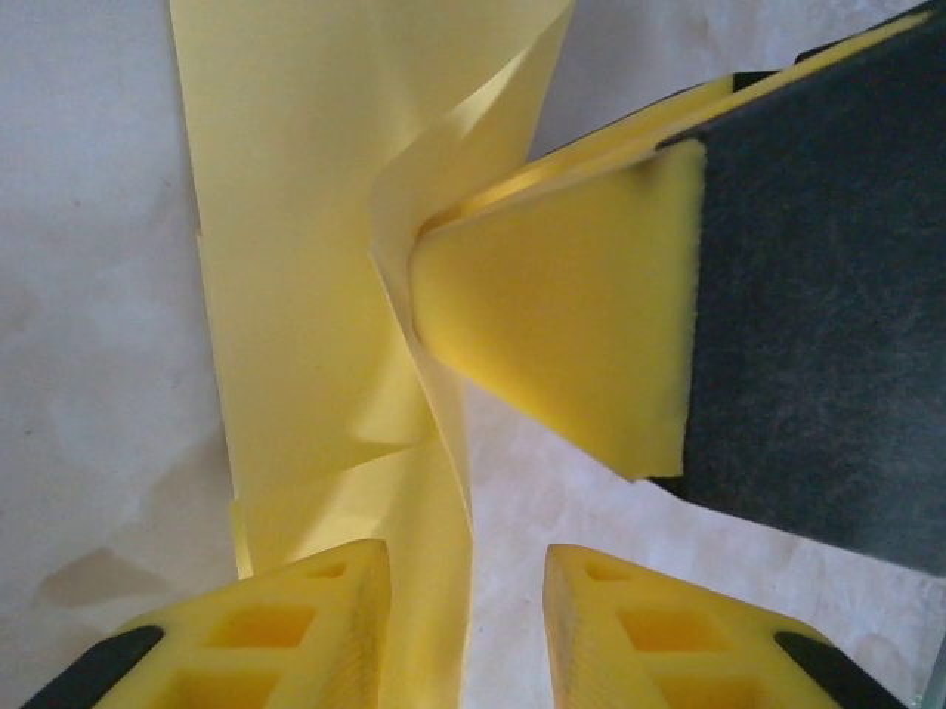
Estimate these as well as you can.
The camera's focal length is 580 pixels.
<question>Is the yellow sheet located at (346,117) within a radius of 20 centimeters around the gripper fingertips?</question>
<answer>Yes</answer>
